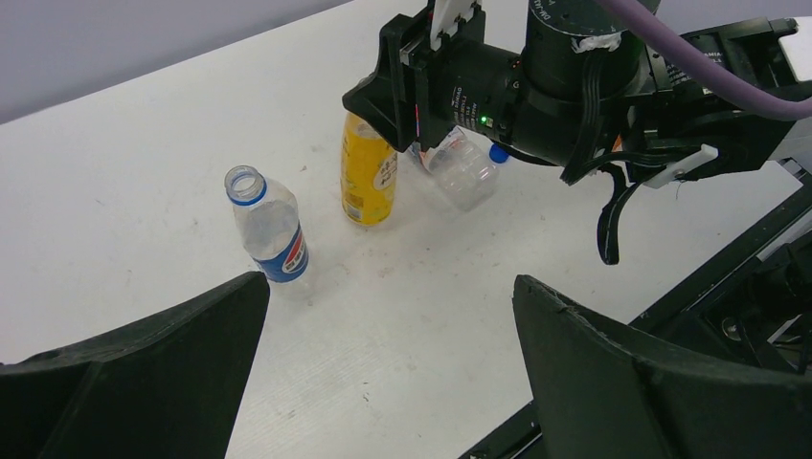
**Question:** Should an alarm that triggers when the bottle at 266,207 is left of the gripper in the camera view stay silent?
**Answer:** no

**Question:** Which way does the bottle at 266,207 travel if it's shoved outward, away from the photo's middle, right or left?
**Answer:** left

